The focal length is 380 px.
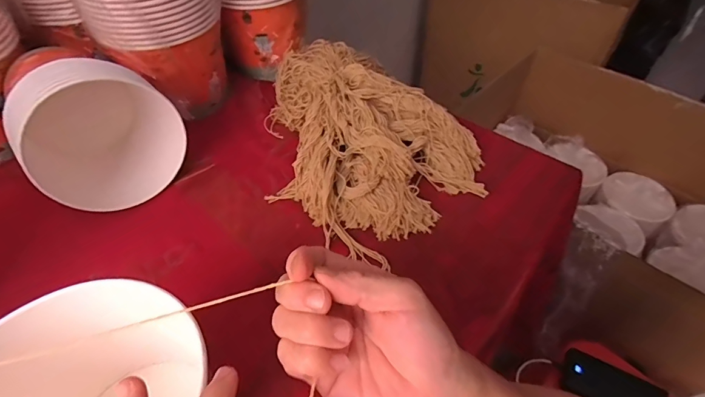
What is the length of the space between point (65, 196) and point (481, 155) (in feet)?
1.765

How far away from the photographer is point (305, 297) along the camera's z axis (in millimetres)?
214

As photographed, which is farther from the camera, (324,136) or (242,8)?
(242,8)

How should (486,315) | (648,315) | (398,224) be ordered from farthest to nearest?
(648,315) > (398,224) > (486,315)

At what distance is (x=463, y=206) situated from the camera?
48.1 centimetres

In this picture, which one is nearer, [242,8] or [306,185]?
[306,185]

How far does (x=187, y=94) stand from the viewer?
1.877 feet

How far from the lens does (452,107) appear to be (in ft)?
5.721

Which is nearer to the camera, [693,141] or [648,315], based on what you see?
[648,315]

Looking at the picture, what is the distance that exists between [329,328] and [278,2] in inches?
21.47

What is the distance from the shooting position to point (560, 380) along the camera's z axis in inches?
25.79

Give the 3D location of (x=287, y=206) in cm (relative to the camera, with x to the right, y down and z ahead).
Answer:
(-8.3, 1.0, 48.9)

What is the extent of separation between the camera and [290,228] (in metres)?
0.466

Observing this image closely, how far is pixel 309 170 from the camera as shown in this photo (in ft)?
1.593

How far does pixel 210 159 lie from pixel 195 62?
0.146 meters

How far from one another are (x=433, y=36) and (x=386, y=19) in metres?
0.377

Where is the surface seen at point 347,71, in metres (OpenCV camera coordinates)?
(-0.007, -0.184, 0.550)

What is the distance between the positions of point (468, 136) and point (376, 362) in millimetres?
379

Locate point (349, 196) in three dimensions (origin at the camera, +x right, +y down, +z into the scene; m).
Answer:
(-0.004, -0.003, 0.469)

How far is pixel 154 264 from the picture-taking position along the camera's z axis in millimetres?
444

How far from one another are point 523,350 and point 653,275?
0.858 ft

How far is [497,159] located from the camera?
52.5 centimetres

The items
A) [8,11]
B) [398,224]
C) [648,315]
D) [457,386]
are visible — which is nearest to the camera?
[457,386]
